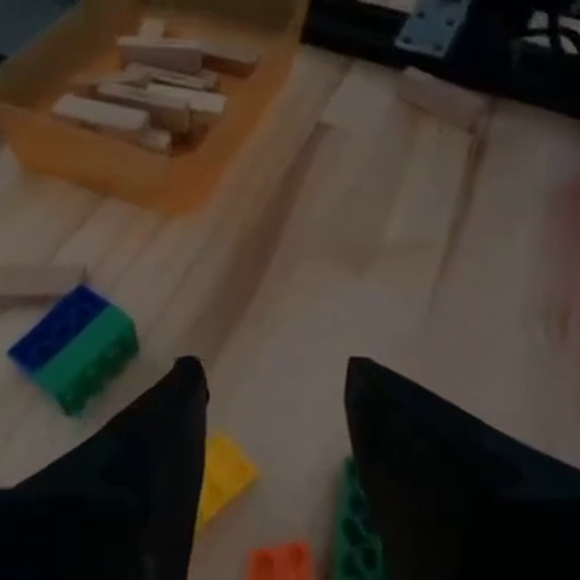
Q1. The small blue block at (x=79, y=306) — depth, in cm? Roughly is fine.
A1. Roughly 33 centimetres from the viewpoint.

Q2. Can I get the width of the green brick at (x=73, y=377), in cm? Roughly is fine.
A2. Approximately 3 centimetres.

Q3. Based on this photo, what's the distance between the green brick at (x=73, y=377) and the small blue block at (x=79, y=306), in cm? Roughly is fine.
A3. Approximately 5 centimetres.

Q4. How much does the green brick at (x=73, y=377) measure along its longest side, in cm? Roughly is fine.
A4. That's around 6 centimetres.

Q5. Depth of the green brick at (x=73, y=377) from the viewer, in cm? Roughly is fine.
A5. The depth is 29 centimetres.

